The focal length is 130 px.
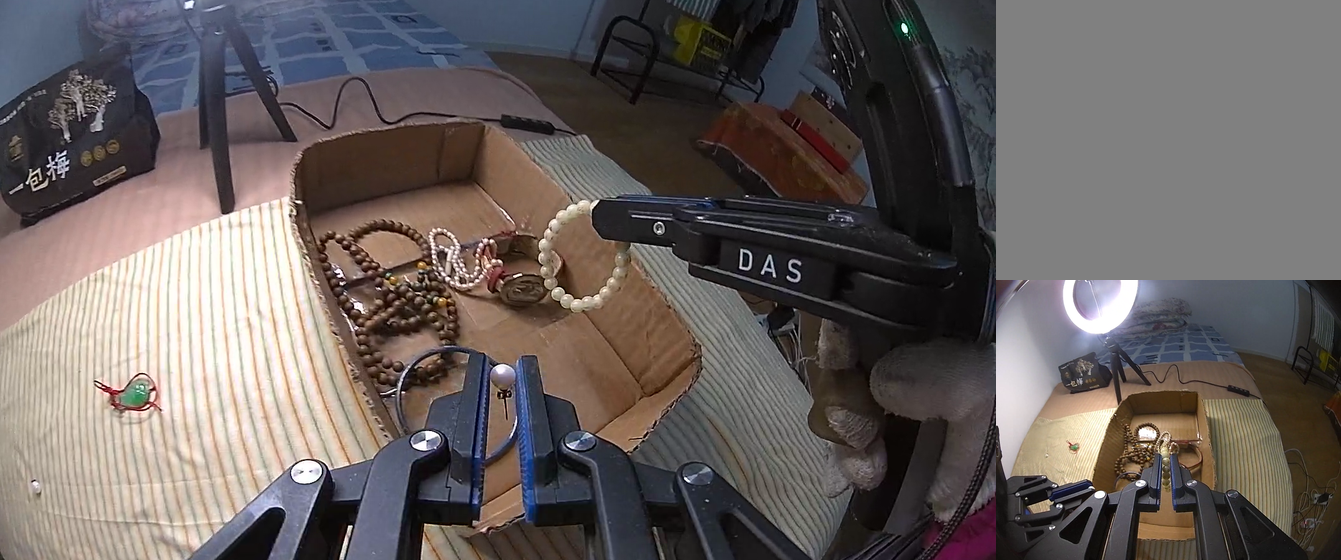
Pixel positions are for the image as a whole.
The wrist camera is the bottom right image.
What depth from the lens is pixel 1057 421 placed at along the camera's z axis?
37.2 centimetres

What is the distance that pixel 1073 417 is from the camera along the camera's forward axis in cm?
36.9

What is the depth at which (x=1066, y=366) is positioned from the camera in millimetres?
394

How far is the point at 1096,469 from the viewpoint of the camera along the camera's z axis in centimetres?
18.2

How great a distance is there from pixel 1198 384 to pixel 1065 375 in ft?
1.747

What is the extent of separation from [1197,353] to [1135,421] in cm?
48.6

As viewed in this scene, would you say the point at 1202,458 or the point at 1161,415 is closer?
the point at 1202,458

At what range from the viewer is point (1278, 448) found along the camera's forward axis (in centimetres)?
21.1

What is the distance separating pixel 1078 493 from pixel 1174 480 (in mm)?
104

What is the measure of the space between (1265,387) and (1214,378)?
788mm

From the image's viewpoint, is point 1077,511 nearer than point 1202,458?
Yes

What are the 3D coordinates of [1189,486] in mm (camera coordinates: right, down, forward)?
(15, 39, 74)

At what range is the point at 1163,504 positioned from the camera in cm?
18.5

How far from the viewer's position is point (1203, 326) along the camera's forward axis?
104.2cm

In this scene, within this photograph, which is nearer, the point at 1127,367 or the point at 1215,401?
the point at 1215,401

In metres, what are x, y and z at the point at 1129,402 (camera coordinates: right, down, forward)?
(-0.082, -0.047, 0.292)

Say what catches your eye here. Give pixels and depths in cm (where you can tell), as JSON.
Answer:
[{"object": "tripod", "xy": [1115, 357], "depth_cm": 31.1}, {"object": "pale bead bracelet", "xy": [1165, 469]}, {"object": "box", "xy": [1162, 394], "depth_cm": 27.5}]

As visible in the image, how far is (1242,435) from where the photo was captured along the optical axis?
243mm
